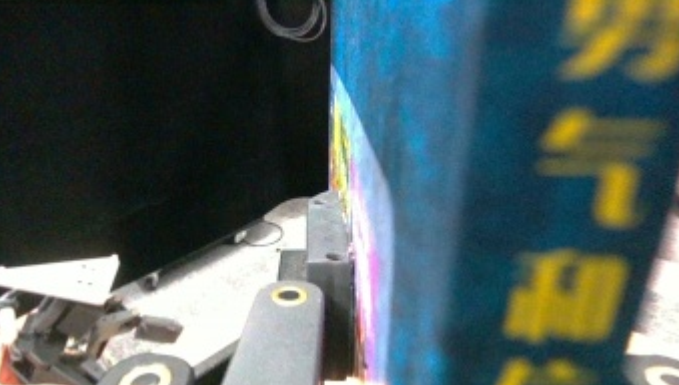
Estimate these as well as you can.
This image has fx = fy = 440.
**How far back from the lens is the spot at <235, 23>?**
The depth is 139 centimeters.

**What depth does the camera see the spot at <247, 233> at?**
Looks like 187 centimeters.

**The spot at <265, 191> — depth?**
About 173 centimeters.

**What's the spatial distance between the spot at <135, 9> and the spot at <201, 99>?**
32 centimeters or so.

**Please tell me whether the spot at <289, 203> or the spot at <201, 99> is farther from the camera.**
The spot at <289, 203> sits farther back.

